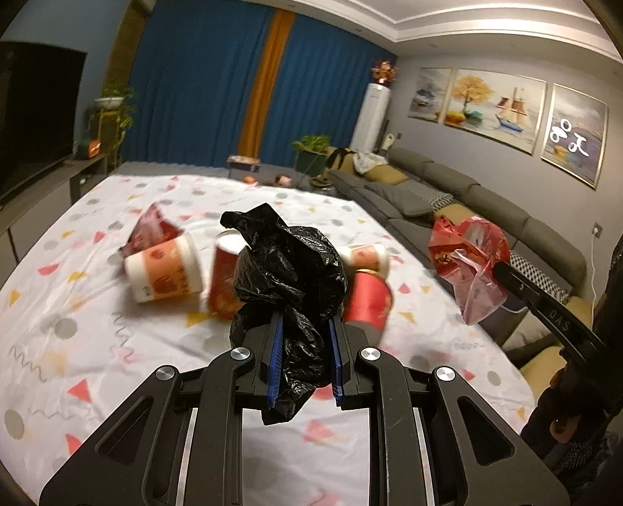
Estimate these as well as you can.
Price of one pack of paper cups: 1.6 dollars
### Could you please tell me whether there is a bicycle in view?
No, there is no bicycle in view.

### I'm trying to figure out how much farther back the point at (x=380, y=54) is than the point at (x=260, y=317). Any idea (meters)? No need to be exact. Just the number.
2.6

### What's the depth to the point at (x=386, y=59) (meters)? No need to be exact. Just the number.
2.8

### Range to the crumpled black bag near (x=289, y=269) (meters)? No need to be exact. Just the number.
0.1

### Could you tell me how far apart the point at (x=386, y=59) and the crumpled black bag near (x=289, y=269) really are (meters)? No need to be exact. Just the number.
4.1

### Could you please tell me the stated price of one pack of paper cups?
One pack of paper cups costs 1.6 dollars.

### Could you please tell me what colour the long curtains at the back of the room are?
Mostly blue

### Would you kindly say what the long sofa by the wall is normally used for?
It is normally used for sitting or lounging on.

